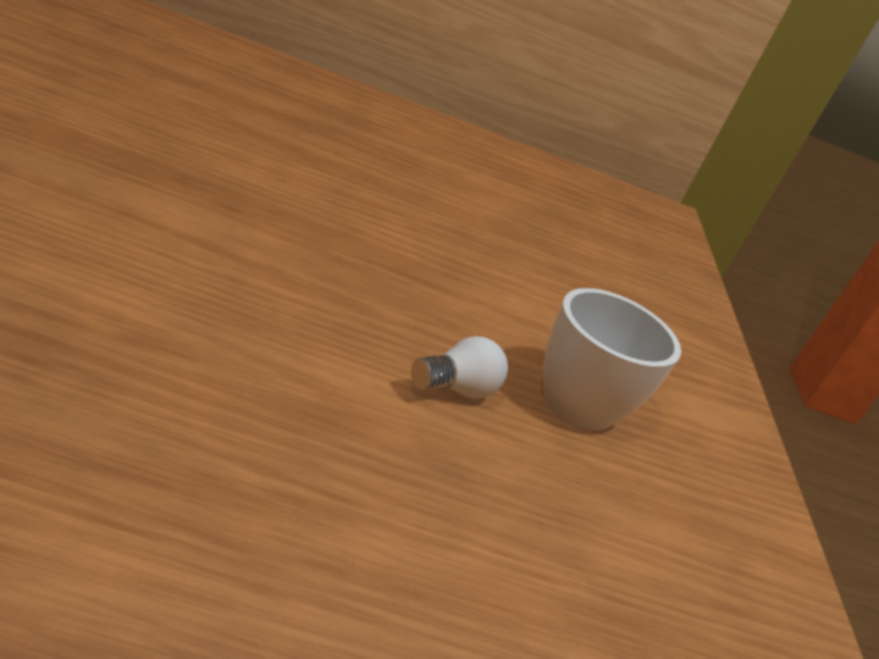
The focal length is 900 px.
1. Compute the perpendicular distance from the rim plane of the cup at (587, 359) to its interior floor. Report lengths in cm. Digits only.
5.3
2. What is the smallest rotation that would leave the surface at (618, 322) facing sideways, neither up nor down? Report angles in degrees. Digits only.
5
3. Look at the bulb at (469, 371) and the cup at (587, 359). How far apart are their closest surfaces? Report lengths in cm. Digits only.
2.4
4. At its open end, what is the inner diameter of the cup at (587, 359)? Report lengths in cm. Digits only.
6.0
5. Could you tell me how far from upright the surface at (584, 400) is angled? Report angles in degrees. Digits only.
16
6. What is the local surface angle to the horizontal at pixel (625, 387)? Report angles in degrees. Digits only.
84
